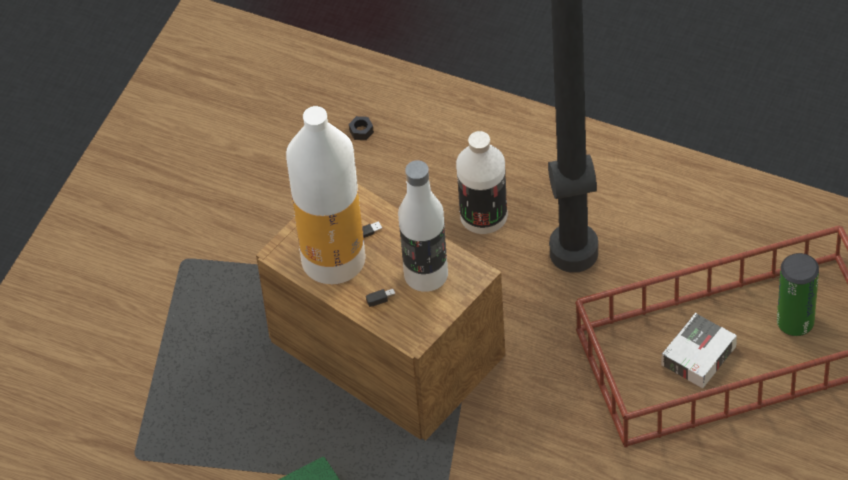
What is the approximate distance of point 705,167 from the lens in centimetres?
446.9

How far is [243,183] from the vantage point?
4.50m

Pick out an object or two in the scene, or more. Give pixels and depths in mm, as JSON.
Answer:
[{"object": "bottle", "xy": [422, 232], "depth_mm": 4008}, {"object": "nut", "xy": [361, 123], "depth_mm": 4543}]

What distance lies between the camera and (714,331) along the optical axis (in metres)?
4.26

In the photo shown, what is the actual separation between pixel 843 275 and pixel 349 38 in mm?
1763

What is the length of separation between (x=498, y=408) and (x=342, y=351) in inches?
9.32

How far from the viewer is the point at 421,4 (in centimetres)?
591.2

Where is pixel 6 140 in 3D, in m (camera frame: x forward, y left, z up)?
(5.764, 0.791, 0.189)

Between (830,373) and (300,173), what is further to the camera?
(830,373)

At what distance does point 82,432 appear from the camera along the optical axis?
424.9cm

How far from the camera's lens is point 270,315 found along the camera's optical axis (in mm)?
4263

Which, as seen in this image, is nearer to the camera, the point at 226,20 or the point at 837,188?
the point at 226,20

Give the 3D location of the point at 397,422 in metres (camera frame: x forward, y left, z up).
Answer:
(4.224, 0.037, -0.254)

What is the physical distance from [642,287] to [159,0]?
6.405 feet

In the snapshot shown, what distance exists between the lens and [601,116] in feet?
18.78

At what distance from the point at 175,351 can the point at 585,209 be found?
616 millimetres

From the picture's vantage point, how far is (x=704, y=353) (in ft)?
13.91

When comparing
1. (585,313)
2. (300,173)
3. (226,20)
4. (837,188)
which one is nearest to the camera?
(300,173)
